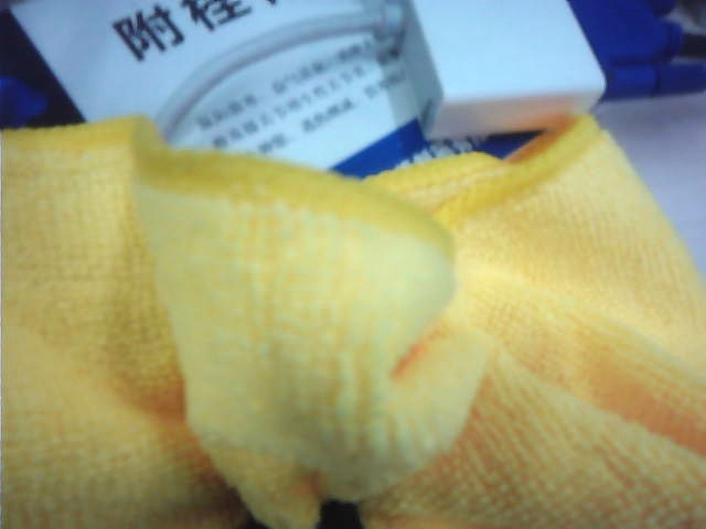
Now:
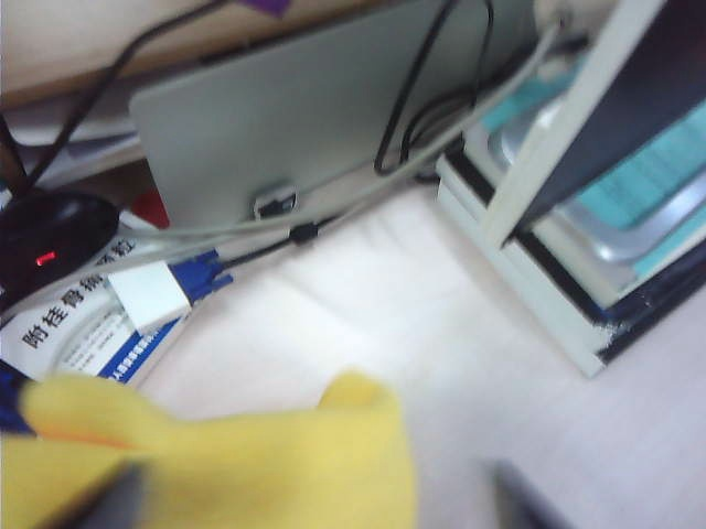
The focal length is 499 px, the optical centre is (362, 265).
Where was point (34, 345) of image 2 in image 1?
[138, 51]
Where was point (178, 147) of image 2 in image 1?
out of view
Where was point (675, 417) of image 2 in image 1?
out of view
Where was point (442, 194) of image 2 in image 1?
out of view
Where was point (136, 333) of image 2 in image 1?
[417, 126]
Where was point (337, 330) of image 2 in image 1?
out of view
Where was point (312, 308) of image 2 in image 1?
out of view
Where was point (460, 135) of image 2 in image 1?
out of view
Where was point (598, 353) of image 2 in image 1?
out of view
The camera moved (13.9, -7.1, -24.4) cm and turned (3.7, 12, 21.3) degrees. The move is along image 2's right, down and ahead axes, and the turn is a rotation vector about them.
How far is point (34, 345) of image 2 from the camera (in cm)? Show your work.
Same point in image 1: (138, 51)
Lens distortion: small
Corrected for the turn = (138, 51) rotated by (-3.7, -12, -21.3) degrees = (-62, 187)
Disparity in y = 187 - 345 = -158 px
Pixels from centre = 187 - 265 = -78 px
Depth = (focal length * move down - pixels from centre * move ahead) / disparity = (499 * (-7.1) - (-78) * (-24.4)) / (-158) = (-3542.9 - 1903.2) / (-158) = -5446.1 / (-158) = 34.5 cm
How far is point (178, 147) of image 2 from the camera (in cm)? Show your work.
Same point in image 1: out of view, so can't triangulate
Depth ≈ 33.1 cm
